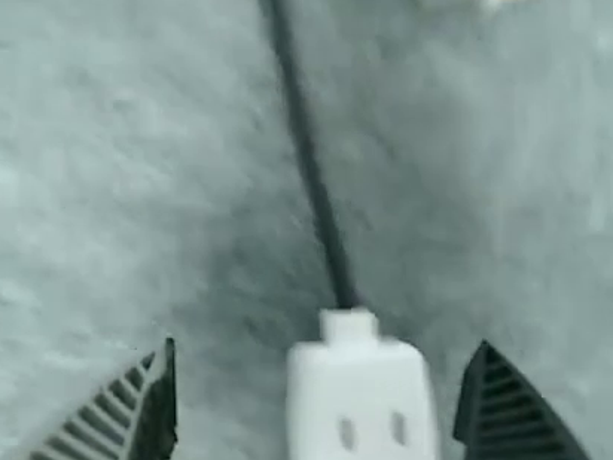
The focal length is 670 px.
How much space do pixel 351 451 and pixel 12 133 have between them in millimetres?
108

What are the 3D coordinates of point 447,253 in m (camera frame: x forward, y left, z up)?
(0.173, -0.035, -0.006)

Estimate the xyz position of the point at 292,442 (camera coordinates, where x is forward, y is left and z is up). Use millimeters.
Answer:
(160, 3, -51)

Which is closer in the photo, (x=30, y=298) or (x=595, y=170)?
(x=30, y=298)

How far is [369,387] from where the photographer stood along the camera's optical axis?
0.480 feet

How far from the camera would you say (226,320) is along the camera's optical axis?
163 mm

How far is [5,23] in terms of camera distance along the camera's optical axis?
15.8 cm

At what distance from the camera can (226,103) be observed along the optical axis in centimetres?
16.6

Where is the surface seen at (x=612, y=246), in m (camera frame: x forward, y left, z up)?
(0.180, -0.078, -0.004)

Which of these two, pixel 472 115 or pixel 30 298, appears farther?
pixel 472 115

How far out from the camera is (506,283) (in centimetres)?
17.5

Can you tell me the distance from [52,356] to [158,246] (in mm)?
36

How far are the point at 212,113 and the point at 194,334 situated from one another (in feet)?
0.18

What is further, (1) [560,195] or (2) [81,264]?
(1) [560,195]

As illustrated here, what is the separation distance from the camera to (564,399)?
0.18 meters

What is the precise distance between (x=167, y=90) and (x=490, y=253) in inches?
3.57

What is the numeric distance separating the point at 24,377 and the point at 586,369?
140mm

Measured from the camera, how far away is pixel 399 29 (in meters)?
0.17

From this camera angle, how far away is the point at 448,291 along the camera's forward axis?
0.17m

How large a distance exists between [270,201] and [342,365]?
0.148 ft

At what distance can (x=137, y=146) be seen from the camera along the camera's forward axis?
0.16 meters
